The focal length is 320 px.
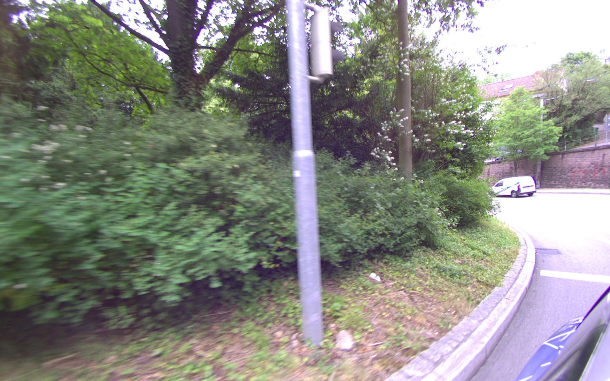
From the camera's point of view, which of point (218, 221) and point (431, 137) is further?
point (431, 137)

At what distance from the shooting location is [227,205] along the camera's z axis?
3.26 meters

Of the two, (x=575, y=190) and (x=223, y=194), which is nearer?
(x=223, y=194)

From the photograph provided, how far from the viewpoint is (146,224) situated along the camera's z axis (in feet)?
8.99

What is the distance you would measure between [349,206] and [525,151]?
37.7 meters

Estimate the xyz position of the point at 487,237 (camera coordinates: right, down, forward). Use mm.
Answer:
(4553, 1198, 7678)

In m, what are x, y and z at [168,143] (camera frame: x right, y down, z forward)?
(-1.33, -0.43, 3.18)

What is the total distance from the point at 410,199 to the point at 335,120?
6.65 meters

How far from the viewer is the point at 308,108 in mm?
2780

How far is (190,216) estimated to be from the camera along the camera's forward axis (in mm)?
2995

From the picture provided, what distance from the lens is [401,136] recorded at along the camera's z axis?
7394 mm

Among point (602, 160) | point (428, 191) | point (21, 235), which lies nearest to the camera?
point (21, 235)

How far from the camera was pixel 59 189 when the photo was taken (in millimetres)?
2896

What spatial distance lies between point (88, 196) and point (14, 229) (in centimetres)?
107

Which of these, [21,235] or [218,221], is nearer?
[21,235]

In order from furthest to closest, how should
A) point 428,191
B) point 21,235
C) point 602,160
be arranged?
point 602,160 > point 428,191 > point 21,235

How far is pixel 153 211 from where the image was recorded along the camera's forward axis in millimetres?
3220

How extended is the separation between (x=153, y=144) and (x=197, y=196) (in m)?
0.63

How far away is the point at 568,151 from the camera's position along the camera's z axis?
105 ft

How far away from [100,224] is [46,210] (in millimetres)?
372

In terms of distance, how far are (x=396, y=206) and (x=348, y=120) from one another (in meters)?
6.46

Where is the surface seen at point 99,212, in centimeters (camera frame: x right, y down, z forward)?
(-184, 22, 289)

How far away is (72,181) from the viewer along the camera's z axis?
2.96 meters
